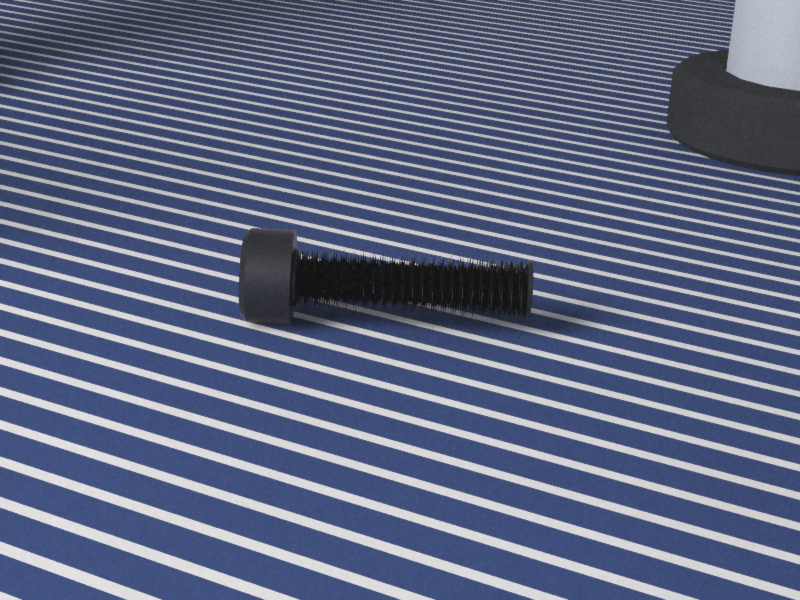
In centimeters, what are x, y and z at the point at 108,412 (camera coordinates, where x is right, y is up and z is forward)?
(-8.3, -3.2, 42.2)

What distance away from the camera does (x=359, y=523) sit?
0.372m

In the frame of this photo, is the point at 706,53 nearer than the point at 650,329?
No

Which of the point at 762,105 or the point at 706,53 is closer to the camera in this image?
the point at 762,105

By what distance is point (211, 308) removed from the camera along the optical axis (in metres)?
0.498

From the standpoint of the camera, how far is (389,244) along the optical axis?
567 mm

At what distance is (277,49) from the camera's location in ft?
2.874

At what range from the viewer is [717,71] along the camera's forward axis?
719 millimetres

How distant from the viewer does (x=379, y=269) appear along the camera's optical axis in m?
0.479

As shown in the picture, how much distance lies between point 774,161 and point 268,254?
30.2 centimetres

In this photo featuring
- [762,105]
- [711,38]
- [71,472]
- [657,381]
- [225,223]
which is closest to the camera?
[71,472]

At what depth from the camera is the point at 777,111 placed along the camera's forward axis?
0.671 meters

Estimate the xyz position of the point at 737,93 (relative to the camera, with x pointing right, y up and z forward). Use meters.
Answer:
(0.156, 0.095, 0.682)

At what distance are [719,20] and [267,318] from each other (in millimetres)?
649

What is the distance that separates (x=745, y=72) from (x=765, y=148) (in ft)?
0.151

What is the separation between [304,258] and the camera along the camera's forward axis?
48.1 cm

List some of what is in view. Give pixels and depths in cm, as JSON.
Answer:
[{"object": "bolt", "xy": [298, 279], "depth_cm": 47.9}]

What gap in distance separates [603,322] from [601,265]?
5.7 cm
